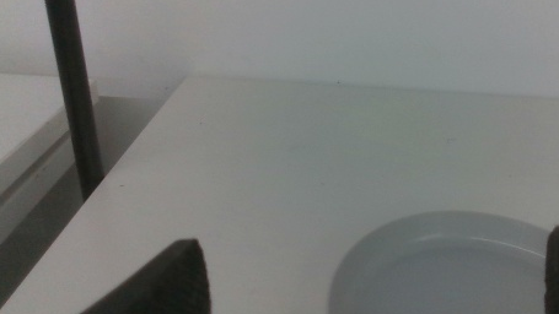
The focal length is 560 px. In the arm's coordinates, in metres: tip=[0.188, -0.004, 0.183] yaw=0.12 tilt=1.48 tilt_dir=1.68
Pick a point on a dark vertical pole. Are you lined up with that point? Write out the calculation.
Dark vertical pole: pixel (78, 128)
Going straight down, the gripper lands: below the picture
Offset right in the picture: about -0.205 m
Offset up in the picture: about 0.285 m
Picture right, in the arm's axes = (cos(yaw), sin(yaw)) = (cos(0.12), sin(0.12)) = (0.993, 0.120)
Picture up, in the arm's axes = (-sin(yaw), cos(yaw)) = (-0.120, 0.993)
Move = offset right * picture right + offset up * picture up = -0.205 * (0.993, 0.120) + 0.285 * (-0.120, 0.993) = (-0.238, 0.258) m
Goal = tip + move = (0.188, -0.004) + (-0.238, 0.258) = (-0.050, 0.254) m
Distance to move = sqrt((-0.238)^2 + 0.258^2) = 0.351 m
Lined up (within 0.02 m)? 0.351 >= 0.02, so no
